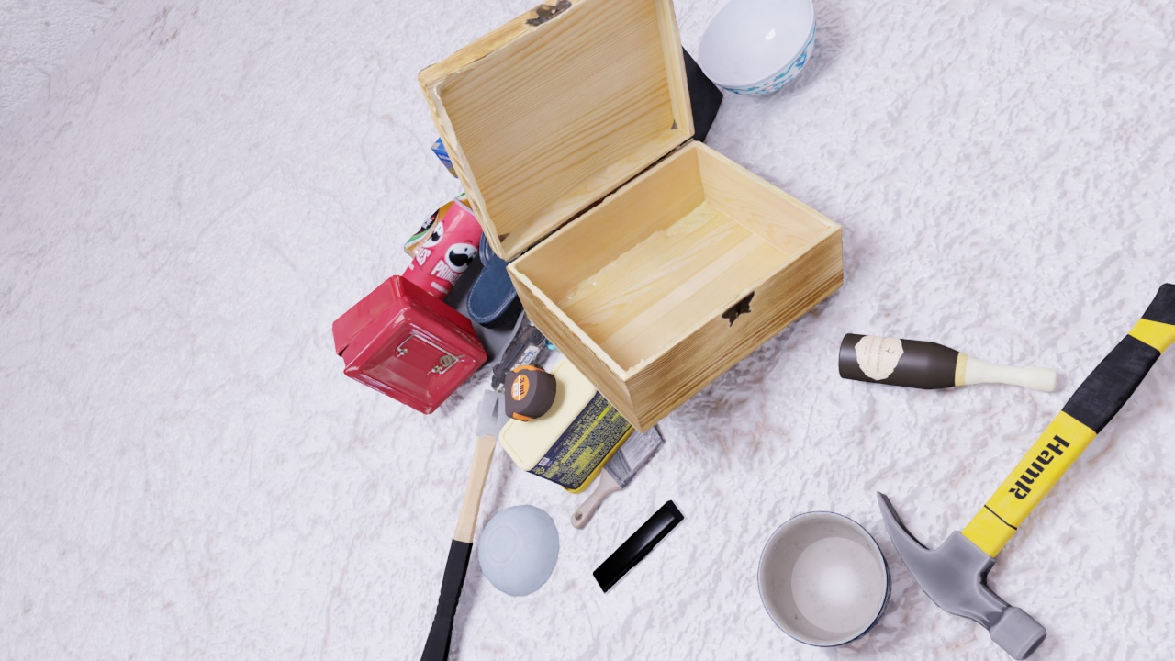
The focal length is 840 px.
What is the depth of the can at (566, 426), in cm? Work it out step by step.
Endpoints: (593, 386), (521, 469)
True size ≈ 12.5 cm
Size in the image = √((593 - 521)² + (469 - 386)²) = 110 px
Depth = focal length · true size / size in the image = 840 · 12.5 / 110 = 95.5 cm
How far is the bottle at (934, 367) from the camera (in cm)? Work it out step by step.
Endpoints: (839, 354), (1057, 380)
True size ≈ 20.4 cm
Size in the image = √((1057 - 839)² + (380 - 354)²) = 220 px
Depth = focal length · true size / size in the image = 840 · 20.4 / 220 = 77.9 cm
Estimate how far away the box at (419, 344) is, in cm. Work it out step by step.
Endpoints: (362, 298), (452, 394)
True size ≈ 16.8 cm
Size in the image = √((452 - 362)² + (394 - 298)²) = 132 px
Depth = focal length · true size / size in the image = 840 · 16.8 / 132 = 106.9 cm
